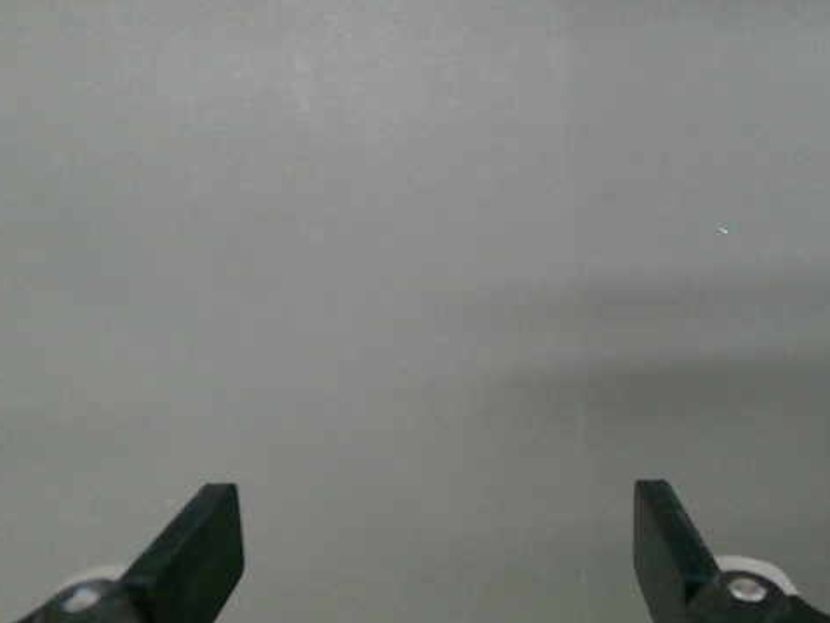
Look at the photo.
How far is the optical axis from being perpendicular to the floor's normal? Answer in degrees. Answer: 74°
